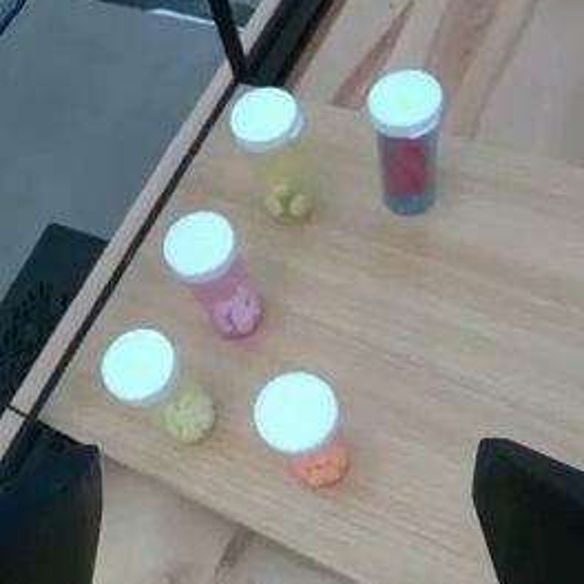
Query: For a grab at the centre of this view, which way would the grab be too far relative to the small bottle located at (200,255), left or right?
1. left 2. right
Result: 2.
Query: Suppose you tipped the photo onto its side so its top edge faced right. Which of the small bottle located at (200,255) or the yellowish bottle located at (268,122) would sit nearer the left edge?
1. the small bottle 2. the yellowish bottle
Result: 1.
Query: In a vertically flipped version of this photo, is the small bottle located at (200,255) on the left or right?
1. left 2. right
Result: 1.
